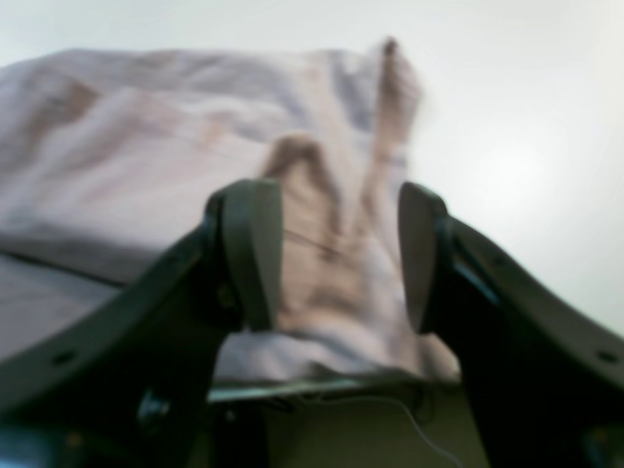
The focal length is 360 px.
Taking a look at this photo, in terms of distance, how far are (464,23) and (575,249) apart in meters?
0.155

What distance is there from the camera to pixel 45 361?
0.056 m

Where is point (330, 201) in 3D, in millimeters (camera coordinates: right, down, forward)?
(11, -18, 198)

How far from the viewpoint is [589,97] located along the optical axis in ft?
0.690

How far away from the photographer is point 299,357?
180mm

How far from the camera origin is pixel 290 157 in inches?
7.81

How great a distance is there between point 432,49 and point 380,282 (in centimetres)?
14.9

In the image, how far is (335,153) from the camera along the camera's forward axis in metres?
0.200

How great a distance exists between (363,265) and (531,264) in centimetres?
9.8

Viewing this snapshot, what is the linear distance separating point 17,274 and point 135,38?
145 millimetres

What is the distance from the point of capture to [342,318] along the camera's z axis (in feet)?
0.610

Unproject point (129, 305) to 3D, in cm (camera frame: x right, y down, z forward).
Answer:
(-3.4, 1.3, 7.0)

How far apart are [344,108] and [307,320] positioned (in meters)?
0.123

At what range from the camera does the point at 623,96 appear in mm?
211

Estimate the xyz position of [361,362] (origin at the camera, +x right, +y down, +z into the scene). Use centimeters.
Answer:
(2.5, 6.5, 17.8)

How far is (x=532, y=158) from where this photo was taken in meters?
0.204

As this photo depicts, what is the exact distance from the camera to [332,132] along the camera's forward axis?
204 millimetres

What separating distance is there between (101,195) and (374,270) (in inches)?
5.38
